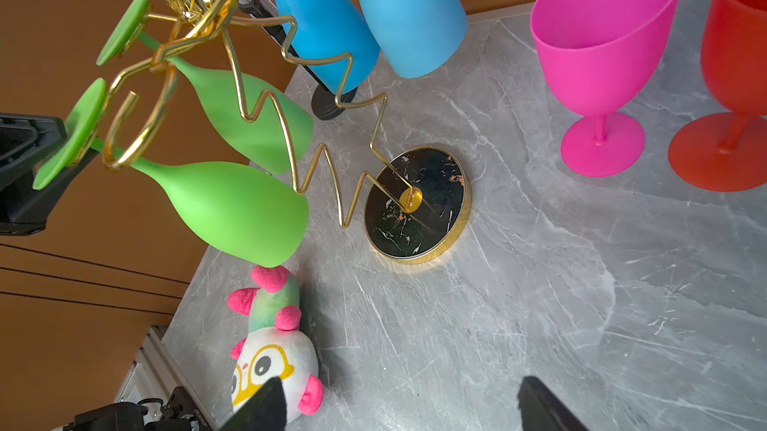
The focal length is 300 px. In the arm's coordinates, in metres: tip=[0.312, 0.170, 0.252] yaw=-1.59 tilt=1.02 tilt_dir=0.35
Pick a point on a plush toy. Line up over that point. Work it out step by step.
Plush toy: at (274, 352)
Going straight down, the gripper lands at: (528, 382)
Offset right in the image: about -0.275 m
Offset up in the image: about 0.030 m
Image right, in the arm's axes = (cos(yaw), sin(yaw)) = (cos(-1.59), sin(-1.59)) = (-0.019, -1.000)
Image up, in the arm's axes = (-sin(yaw), cos(yaw)) = (1.000, -0.019)
Move = offset right * image right + offset up * image up = -0.275 * (-0.019, -1.000) + 0.030 * (1.000, -0.019) = (0.035, 0.274) m
Goal = tip + move = (0.312, 0.170) + (0.035, 0.274) = (0.347, 0.444) m
Length of the move = sqrt(0.035^2 + 0.274^2) = 0.276 m
Lined up to begin with (within 0.02 m)? 0.276 >= 0.02, so no
